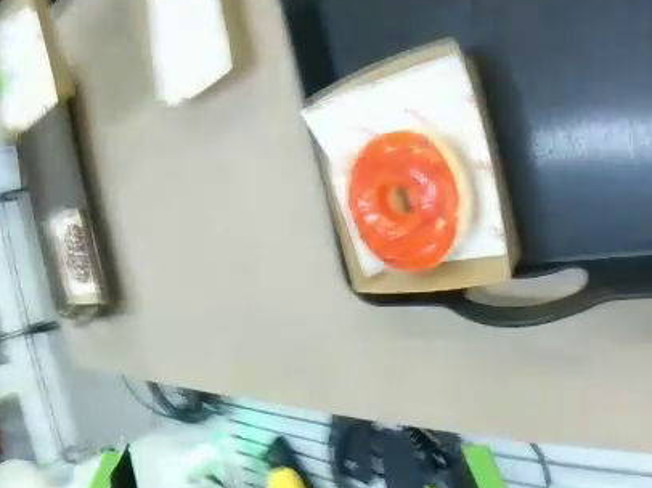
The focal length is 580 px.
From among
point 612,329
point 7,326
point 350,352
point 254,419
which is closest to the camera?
point 612,329

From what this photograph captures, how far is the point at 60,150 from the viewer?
34.30 inches

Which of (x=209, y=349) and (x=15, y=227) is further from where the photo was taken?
(x=15, y=227)

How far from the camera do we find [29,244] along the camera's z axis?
152.71 inches

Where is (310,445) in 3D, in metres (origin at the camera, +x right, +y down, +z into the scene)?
(-0.020, 0.286, 0.796)

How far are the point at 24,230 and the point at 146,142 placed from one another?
12.297ft

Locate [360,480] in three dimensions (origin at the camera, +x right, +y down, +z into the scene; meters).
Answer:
(0.049, 0.308, 0.719)

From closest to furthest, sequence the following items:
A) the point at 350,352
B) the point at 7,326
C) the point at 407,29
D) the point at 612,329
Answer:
1. the point at 612,329
2. the point at 407,29
3. the point at 350,352
4. the point at 7,326

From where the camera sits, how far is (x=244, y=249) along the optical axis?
58.2 cm

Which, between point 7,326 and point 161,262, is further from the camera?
point 7,326

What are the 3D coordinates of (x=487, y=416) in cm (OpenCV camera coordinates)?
(12.1, 12.6, 40.9)

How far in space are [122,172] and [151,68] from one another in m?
0.166

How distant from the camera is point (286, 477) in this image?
81.1 centimetres

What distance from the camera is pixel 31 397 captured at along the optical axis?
3759 millimetres

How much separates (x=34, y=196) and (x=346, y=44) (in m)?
0.804

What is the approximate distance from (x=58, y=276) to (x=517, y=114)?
86.3cm

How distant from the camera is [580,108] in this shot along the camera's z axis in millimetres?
317

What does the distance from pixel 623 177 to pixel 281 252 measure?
321 mm

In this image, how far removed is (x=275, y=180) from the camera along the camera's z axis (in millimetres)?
529

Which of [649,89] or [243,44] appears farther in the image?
[243,44]

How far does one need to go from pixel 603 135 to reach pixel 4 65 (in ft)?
2.014

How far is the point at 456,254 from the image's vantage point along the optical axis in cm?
36.8

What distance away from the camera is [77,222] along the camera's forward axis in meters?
0.808
